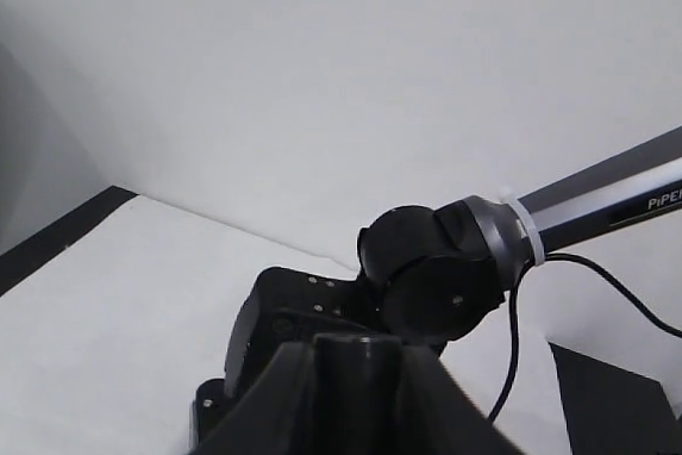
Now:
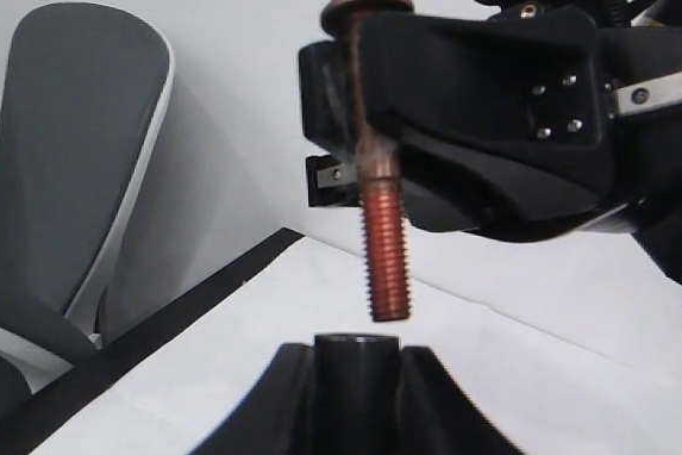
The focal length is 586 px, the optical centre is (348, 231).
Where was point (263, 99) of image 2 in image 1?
[80, 42]
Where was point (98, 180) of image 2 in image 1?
out of view
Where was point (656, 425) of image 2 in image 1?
[476, 354]
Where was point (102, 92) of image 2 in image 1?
out of view
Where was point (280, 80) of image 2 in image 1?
[98, 22]
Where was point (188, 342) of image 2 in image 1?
[1, 314]
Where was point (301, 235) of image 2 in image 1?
[134, 193]
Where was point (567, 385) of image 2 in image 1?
hidden
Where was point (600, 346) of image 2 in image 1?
hidden
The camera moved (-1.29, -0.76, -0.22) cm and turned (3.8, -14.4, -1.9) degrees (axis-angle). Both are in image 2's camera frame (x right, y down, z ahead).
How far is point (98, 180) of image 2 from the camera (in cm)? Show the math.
Same point in image 1: out of view, so can't triangulate
Estimated depth ≈ 65.6 cm
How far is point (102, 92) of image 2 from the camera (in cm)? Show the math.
Same point in image 1: out of view, so can't triangulate
Estimated depth ≈ 69.2 cm
